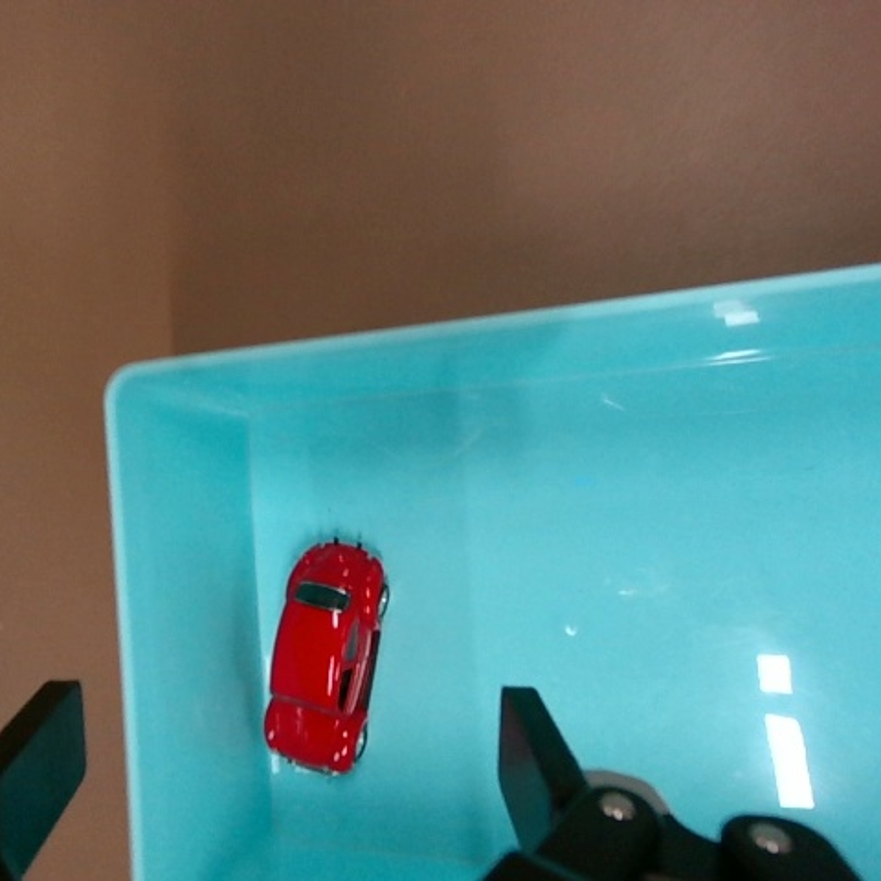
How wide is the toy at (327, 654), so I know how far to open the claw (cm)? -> 4.7 centimeters
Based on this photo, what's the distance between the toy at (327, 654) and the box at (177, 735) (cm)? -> 6.9 centimeters
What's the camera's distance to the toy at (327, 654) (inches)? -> 12.1 inches
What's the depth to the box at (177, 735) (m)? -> 0.277 meters
